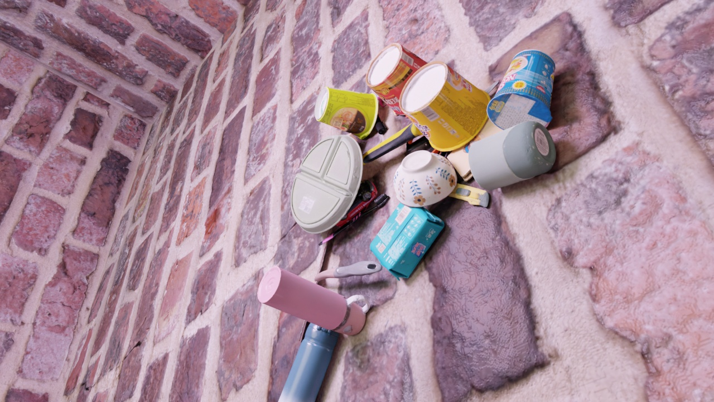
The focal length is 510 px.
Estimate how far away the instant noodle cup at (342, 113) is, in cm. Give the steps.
Edge pixels: (315, 107), (377, 117)
Actual size ≈ 14.8 cm
Apparent size = √((377 - 315)² + (117 - 107)²) = 63 px
Distance = focal length · actual size / apparent size = 510 · 14.8 / 63 = 119.8 cm
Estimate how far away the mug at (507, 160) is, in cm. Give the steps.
Edge pixels: (471, 171), (552, 139)
Actual size ≈ 13.4 cm
Apparent size = √((552 - 471)² + (171 - 139)²) = 87 px
Distance = focal length · actual size / apparent size = 510 · 13.4 / 87 = 78.6 cm
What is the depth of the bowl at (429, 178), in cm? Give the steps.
Edge pixels: (393, 178), (457, 178)
Actual size ≈ 11.2 cm
Apparent size = 457 - 393 = 64 px
Distance = focal length · actual size / apparent size = 510 · 11.2 / 64 = 89.2 cm
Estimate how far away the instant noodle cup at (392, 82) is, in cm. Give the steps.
Edge pixels: (414, 53), (390, 109)
Actual size ≈ 13.1 cm
Apparent size = √((414 - 390)² + (109 - 53)²) = 61 px
Distance = focal length · actual size / apparent size = 510 · 13.1 / 61 = 109.5 cm
